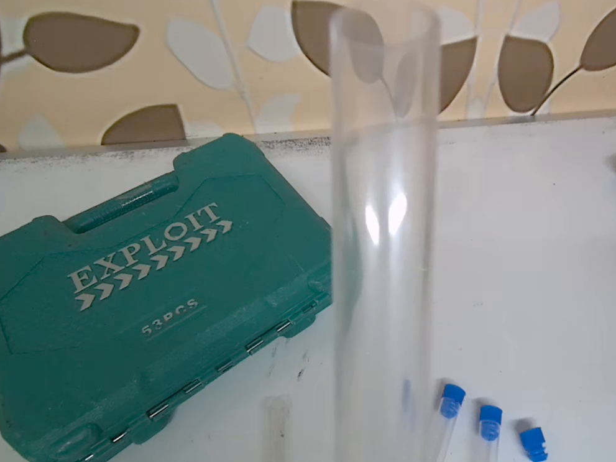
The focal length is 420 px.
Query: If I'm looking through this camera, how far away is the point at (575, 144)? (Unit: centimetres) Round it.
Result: The camera is separated from the point at (575, 144) by 46 centimetres.
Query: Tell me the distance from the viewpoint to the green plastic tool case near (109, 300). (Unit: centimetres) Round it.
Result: Measured from the camera, the green plastic tool case near (109, 300) is 32 centimetres away.
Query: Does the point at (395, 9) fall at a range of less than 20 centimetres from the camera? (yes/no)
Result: no
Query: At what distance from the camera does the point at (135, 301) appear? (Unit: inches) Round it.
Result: The depth of the point at (135, 301) is 12 inches.
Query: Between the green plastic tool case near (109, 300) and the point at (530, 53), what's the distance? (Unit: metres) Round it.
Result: Taking depth into account, the green plastic tool case near (109, 300) and the point at (530, 53) are 0.49 metres apart.
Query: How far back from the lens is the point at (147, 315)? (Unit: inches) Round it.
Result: The camera sees the point at (147, 315) at a depth of 12 inches.
